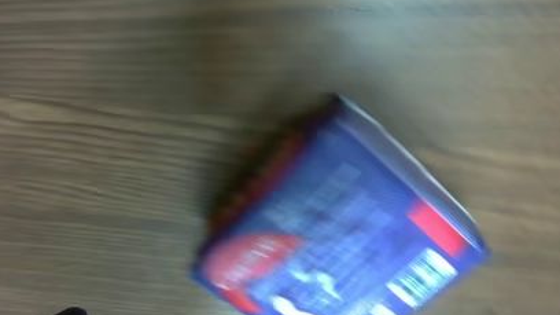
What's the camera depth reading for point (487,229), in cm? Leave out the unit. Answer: 28.7
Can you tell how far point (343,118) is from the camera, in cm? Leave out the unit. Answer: 21.8
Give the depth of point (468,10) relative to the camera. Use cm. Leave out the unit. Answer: 24.3
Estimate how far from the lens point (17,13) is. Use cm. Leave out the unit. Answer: 25.9
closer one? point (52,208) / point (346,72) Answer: point (346,72)
